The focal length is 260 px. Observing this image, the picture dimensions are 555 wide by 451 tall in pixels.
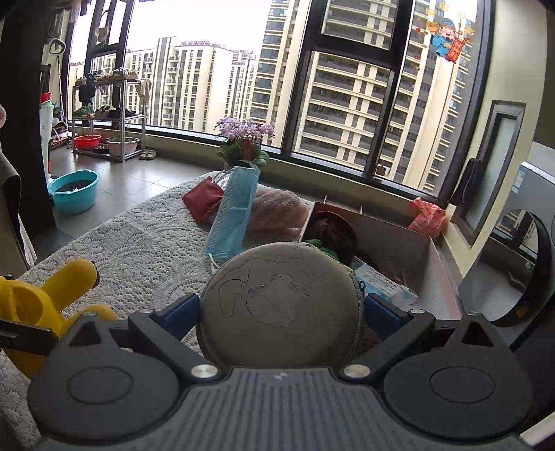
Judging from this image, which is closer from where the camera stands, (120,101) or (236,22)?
(236,22)

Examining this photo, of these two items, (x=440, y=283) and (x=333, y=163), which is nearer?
(x=440, y=283)

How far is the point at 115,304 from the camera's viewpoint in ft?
0.750

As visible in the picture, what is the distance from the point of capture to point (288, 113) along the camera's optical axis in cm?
179.4

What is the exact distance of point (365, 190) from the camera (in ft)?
6.029

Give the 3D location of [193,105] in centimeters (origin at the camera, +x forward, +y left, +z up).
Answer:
(200.5, 78.4, 115.6)

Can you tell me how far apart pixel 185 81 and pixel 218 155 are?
0.895 m

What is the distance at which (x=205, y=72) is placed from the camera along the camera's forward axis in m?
1.824

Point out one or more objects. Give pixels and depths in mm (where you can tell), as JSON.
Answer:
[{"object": "potted purple orchid", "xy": [244, 138], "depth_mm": 1642}, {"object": "round grey pouch", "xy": [280, 305]}]

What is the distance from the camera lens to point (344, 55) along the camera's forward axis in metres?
1.450

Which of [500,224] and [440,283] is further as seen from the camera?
[500,224]

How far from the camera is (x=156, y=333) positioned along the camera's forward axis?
6.9cm

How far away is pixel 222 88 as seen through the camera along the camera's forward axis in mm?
1871

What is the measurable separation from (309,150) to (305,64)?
678 mm

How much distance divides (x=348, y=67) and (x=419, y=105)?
592mm

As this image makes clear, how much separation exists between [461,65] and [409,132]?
2.450ft

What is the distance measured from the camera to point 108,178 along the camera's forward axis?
1650 millimetres

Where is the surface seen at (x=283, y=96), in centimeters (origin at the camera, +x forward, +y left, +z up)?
(177.4, -2.1, 106.1)
